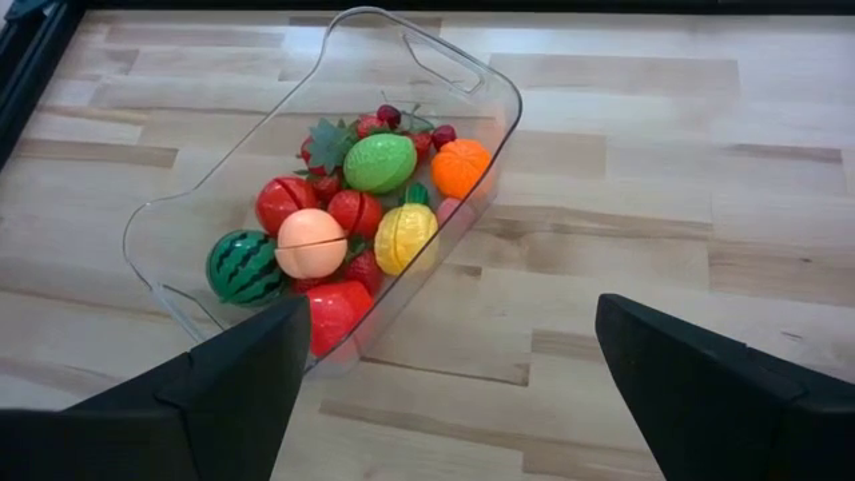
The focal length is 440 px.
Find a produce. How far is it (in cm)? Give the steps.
Location: (350, 230)
Edge pixels: (330, 202), (377, 225)
Apparent size = sqrt((377 - 330)^2 + (225 - 202)^2) = 52 px
True size: about 4.1 cm
Distance from the camera = focal length * true size / apparent size = 440 * 4.1 / 52 = 34.7 cm
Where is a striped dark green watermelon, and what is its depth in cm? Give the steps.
Location: (243, 267)
Edge pixels: (232, 233), (255, 304)
Apparent size = sqrt((255 - 232)^2 + (304 - 233)^2) = 75 px
True size: about 5.8 cm
Distance from the camera = focal length * true size / apparent size = 440 * 5.8 / 75 = 34.0 cm
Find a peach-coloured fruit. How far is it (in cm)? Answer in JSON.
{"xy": [311, 243], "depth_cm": 30.5}
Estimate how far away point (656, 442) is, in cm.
8.7
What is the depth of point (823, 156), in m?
0.35
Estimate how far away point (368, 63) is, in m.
0.45
